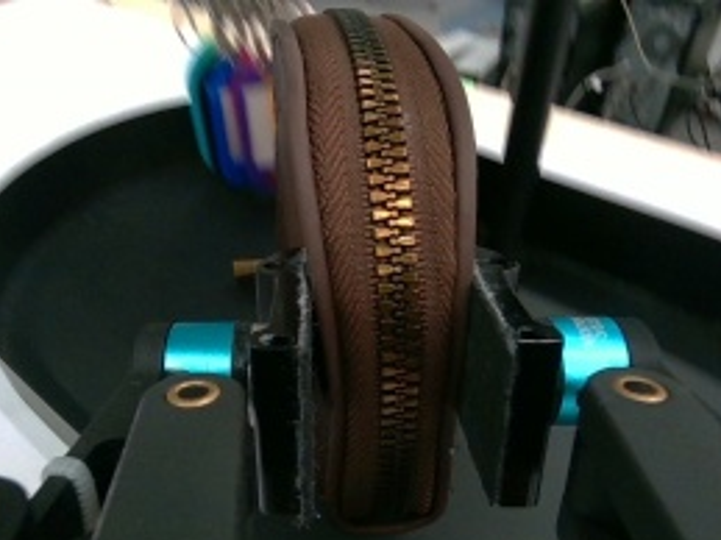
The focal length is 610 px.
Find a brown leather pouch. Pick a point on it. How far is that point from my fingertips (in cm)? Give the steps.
Where the fingertips would meet: at (381, 368), depth ≈ 11.2 cm
Brown leather pouch: at (377, 154), depth ≈ 9.6 cm
Ahead = object depth − fingertip depth = 9.6 − 11.2 = -1.6 cm
Right of the fingertips ≈ -0.2 cm
Down from the fingertips ≈ -3.5 cm
Distance = √(ahead² + right² + down²) = √((-1.6)² + (-0.2)² + (-3.5)²) = 3.9 cm
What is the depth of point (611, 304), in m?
0.192
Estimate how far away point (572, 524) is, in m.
0.081
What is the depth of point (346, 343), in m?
0.098
